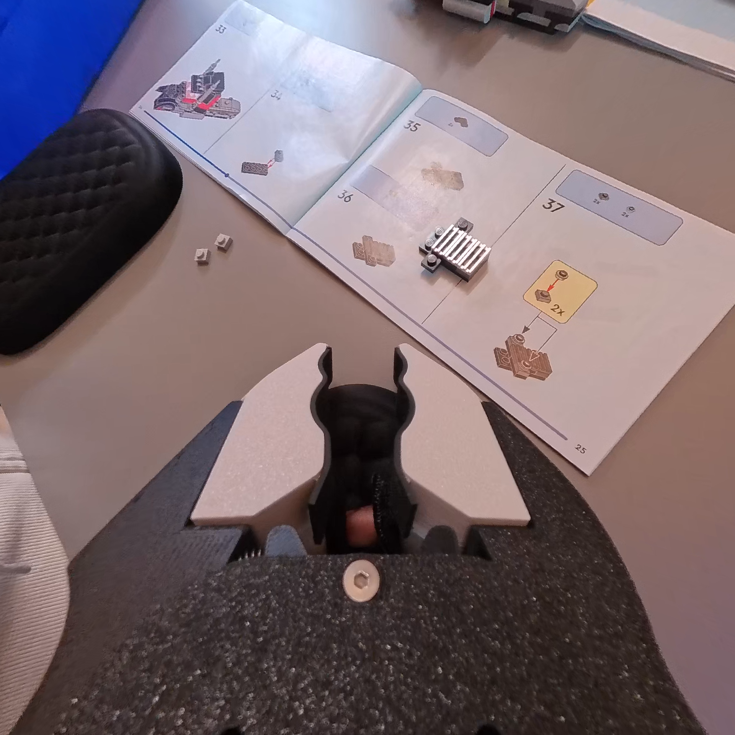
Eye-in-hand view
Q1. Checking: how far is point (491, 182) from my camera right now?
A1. In camera coordinates, point (491, 182) has a depth of 6.6 inches.

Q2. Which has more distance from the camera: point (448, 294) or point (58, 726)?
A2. Given point (58, 726) and point (448, 294), the farther one from the lens is point (448, 294).

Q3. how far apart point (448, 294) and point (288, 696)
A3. Measured in 3D, the distance from point (448, 294) to point (288, 696) is 6.0 inches.

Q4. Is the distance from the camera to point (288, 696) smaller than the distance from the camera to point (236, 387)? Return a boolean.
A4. True

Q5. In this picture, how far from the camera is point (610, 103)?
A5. The distance between the lens and point (610, 103) is 6.5 inches.

